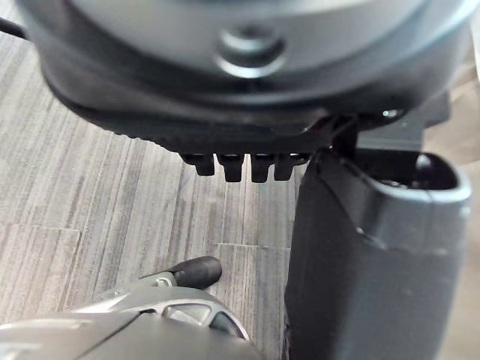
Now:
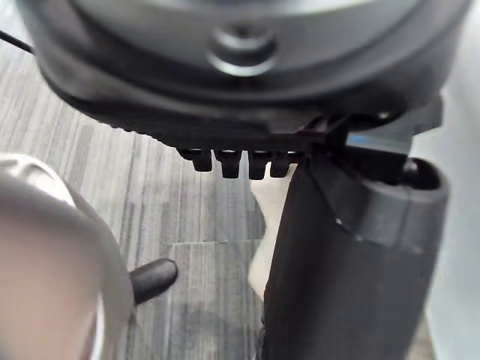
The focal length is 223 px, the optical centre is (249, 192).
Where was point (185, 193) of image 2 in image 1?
[231, 195]
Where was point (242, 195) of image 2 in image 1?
[283, 204]
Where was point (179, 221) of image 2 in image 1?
[225, 222]
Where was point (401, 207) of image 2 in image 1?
moved
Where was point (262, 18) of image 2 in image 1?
moved
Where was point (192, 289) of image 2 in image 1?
[234, 288]
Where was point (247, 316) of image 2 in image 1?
[284, 322]
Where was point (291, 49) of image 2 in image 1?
moved
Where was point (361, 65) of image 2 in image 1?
moved
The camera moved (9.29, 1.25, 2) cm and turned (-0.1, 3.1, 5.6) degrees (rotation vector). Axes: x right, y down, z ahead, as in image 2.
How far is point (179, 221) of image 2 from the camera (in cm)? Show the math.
Same point in image 1: (225, 222)
Lens distortion: small
Corrected for the turn = (225, 222) rotated by (0.1, -3.1, -5.6) degrees = (216, 225)
Disparity in x = 216 - 179 = 37 px
Pixels from centre = 216 - 249 = -33 px
Depth = (focal length · move right - pixels from centre · move ahead) / disparity = (223 · 9.29 - (-33) · 2) / 37 = (2071.67 - (-66)) / 37 = 2137.67 / 37 = 57.8 cm
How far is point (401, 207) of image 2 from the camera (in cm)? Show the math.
Same point in image 1: it moved, so can't triangulate
Depth ≈ 3.8 cm
